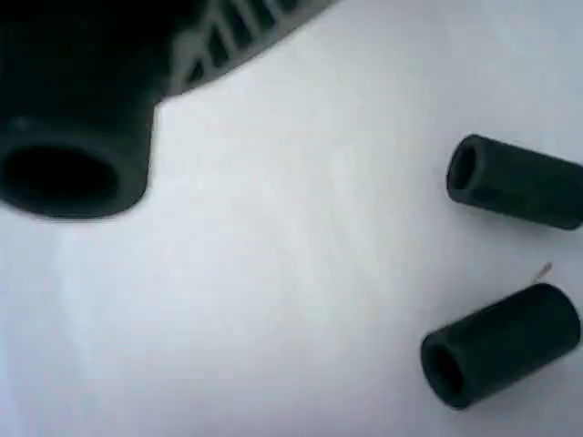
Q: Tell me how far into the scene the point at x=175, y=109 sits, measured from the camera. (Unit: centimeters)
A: Around 20.8 centimeters.
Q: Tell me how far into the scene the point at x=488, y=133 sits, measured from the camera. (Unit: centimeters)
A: Around 20.0 centimeters.
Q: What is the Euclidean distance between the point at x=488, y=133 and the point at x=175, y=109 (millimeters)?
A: 154 millimeters
